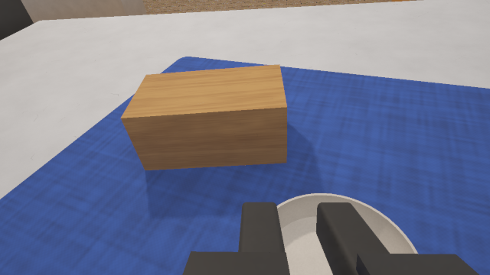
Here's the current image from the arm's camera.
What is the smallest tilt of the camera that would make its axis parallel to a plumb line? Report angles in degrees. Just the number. 50
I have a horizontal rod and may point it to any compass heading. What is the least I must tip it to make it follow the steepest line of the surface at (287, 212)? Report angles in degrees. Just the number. 73
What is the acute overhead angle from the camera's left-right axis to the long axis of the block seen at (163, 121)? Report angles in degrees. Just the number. 1
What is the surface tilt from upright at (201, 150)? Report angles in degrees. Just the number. 0
